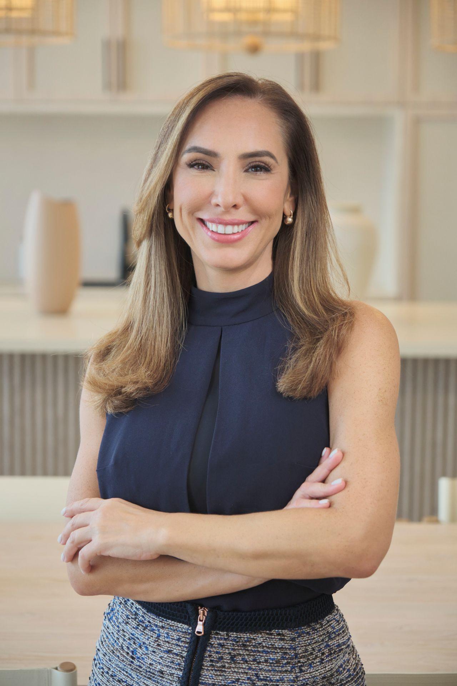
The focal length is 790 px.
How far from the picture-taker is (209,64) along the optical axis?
4398 millimetres

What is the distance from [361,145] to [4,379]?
302 centimetres

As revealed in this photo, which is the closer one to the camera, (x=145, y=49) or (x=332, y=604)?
(x=332, y=604)

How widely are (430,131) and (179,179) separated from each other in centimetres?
365

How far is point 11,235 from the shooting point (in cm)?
494

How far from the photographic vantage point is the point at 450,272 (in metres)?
4.55

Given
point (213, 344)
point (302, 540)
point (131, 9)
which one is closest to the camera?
point (302, 540)

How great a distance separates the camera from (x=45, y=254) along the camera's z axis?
9.19 feet

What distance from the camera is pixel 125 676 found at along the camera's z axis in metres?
1.01

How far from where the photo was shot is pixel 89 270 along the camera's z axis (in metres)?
5.00

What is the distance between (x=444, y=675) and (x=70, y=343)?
1468 millimetres

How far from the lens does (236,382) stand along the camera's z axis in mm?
1045

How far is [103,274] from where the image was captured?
4996 mm

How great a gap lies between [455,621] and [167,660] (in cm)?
49

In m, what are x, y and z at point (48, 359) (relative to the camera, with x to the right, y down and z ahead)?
(-0.59, 0.06, 2.58)

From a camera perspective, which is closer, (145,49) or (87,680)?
(87,680)

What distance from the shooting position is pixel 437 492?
8.48ft

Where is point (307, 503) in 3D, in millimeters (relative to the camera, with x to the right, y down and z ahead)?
(94, 191, 946)

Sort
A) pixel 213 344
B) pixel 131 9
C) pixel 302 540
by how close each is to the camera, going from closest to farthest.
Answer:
pixel 302 540 < pixel 213 344 < pixel 131 9

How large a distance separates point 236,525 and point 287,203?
0.47m

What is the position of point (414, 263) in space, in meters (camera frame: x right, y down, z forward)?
(1.06, -0.45, 4.54)

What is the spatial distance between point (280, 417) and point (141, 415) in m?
0.20

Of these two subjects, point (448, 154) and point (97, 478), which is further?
point (448, 154)
